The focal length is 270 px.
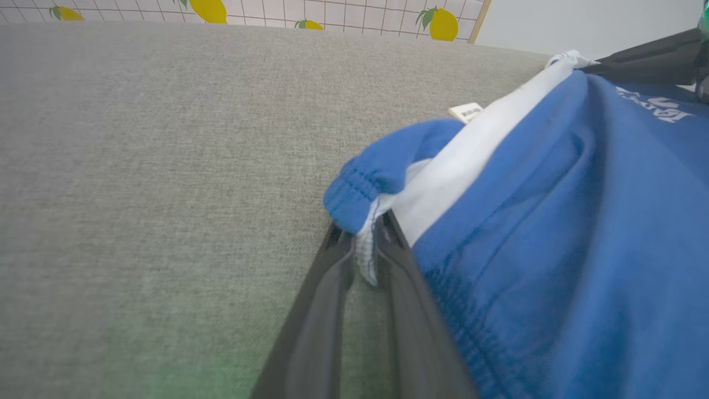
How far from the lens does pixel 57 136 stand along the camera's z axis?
0.124 m

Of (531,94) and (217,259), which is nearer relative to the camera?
(217,259)

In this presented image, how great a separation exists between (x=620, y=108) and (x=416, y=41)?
0.531ft

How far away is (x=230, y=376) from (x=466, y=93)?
19.2 centimetres

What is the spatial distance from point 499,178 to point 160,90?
7.35 inches

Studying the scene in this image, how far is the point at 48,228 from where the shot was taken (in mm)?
96

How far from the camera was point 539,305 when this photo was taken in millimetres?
89

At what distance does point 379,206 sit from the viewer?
10.0 cm

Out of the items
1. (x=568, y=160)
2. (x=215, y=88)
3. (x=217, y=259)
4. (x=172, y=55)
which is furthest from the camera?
(x=172, y=55)

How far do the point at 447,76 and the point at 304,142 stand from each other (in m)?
0.126

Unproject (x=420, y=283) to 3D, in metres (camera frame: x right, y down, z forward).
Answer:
(0.019, 0.025, 0.073)

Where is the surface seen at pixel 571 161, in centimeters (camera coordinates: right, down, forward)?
(11.4, -1.4, 13.7)

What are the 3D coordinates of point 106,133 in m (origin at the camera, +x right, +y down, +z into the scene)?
(-0.117, -0.027, 0.128)

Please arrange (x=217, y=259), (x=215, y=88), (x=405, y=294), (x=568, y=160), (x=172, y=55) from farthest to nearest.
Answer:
1. (x=172, y=55)
2. (x=215, y=88)
3. (x=568, y=160)
4. (x=217, y=259)
5. (x=405, y=294)

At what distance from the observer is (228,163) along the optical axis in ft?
0.400

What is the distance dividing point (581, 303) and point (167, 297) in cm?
13.6

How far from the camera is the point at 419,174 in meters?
0.113

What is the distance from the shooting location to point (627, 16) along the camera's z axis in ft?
2.870

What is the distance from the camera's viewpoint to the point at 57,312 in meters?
0.080

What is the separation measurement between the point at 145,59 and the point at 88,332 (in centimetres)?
17.4

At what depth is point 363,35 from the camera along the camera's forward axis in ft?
0.789

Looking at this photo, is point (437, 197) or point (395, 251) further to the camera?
point (437, 197)

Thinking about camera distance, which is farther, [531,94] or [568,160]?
[531,94]
